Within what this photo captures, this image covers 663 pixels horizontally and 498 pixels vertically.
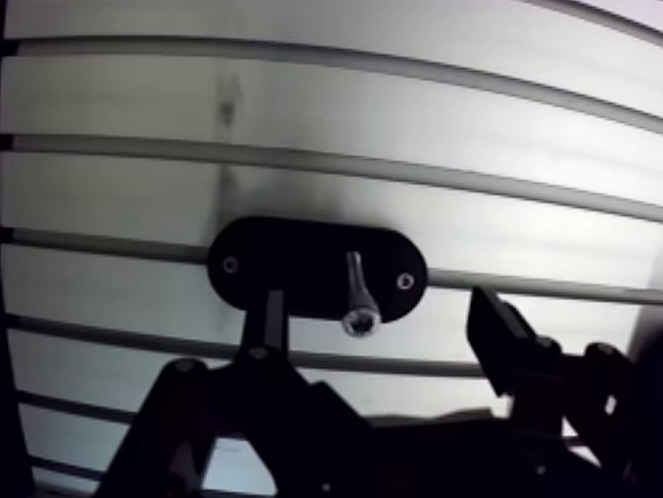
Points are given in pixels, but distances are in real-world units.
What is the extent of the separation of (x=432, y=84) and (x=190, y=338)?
175mm

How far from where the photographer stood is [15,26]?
206mm

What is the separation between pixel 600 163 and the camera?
0.800 ft

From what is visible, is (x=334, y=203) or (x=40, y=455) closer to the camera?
(x=334, y=203)

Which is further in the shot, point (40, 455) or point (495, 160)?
point (40, 455)

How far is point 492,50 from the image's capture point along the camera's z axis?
0.745ft

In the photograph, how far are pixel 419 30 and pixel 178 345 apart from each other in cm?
20.0

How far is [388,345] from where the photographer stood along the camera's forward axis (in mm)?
260

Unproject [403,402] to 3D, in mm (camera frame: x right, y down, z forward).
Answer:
(40, 83, 269)

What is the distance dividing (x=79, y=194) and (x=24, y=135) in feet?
0.153

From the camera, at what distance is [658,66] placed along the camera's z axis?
23.2 cm

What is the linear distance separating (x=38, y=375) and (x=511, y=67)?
0.305 meters

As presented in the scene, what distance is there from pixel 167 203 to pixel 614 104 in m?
0.240

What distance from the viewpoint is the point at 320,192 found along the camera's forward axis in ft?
0.784

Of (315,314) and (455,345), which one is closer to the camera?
(315,314)

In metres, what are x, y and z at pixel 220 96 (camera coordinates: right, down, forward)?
(-0.050, -0.070, 0.225)

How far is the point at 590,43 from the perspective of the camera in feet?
0.748

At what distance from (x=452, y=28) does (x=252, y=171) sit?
118mm

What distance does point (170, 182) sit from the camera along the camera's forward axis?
0.233m

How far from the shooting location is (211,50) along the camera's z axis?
0.224 meters

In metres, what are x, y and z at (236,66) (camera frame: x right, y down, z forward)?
(-0.042, -0.084, 0.222)
